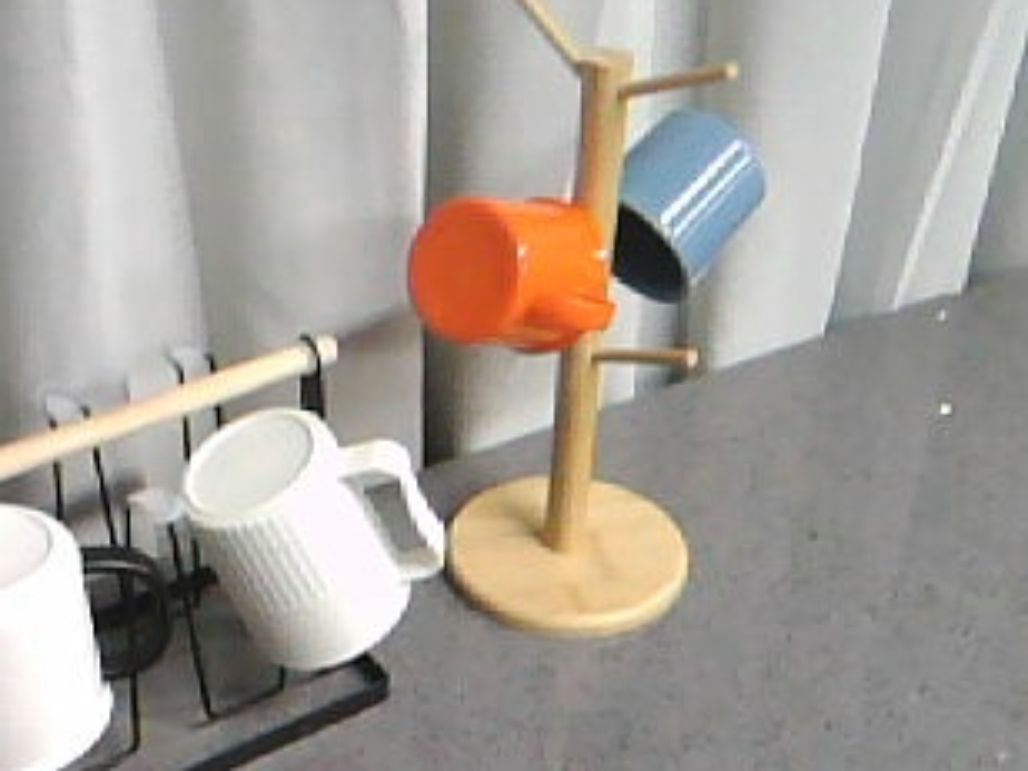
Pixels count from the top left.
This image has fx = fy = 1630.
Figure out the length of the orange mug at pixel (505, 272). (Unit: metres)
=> Estimated 0.090 m.
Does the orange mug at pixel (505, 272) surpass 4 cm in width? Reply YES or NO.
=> YES
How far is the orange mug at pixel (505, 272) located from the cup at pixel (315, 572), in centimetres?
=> Best guess: 15.7 cm.
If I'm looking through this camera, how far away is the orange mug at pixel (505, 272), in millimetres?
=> The orange mug at pixel (505, 272) sits about 722 mm away.
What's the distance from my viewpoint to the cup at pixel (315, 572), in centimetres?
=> Around 72.8 cm.
